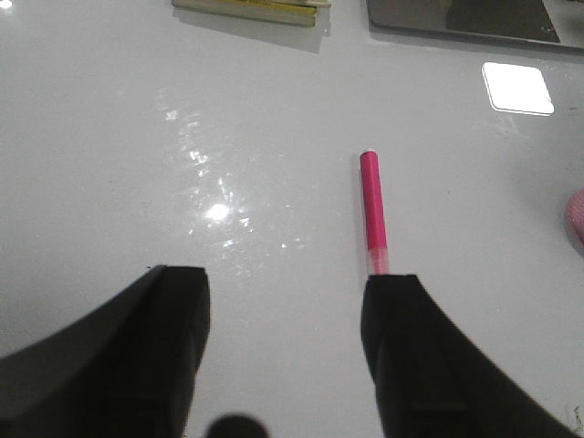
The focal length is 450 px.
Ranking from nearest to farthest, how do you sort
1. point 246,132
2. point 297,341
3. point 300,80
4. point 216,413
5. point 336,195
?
point 216,413, point 297,341, point 336,195, point 246,132, point 300,80

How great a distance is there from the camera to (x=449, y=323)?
0.094m

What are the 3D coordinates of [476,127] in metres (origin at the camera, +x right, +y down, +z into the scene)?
(0.180, -0.070, 0.439)

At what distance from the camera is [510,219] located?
0.386 meters

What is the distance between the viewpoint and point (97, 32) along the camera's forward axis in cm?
44.8

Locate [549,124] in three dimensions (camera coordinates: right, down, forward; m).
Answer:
(0.258, -0.074, 0.453)

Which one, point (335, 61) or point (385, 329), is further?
point (335, 61)

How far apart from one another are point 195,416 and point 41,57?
1.142 ft

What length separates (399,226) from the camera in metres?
0.368

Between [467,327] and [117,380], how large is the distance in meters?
0.304

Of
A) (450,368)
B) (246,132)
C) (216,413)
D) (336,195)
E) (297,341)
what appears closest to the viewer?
(450,368)

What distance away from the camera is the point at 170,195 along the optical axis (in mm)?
357

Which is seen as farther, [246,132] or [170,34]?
[170,34]

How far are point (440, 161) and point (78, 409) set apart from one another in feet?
1.269

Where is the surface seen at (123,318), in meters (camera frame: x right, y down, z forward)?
(-0.033, 0.023, 0.087)

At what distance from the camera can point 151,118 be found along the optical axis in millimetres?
398

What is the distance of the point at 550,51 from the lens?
0.516 metres

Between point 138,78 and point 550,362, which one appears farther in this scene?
point 138,78

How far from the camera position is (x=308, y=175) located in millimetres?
385

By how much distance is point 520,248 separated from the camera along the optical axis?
0.371m

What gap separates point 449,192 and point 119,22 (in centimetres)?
36.4

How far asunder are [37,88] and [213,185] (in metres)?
0.186
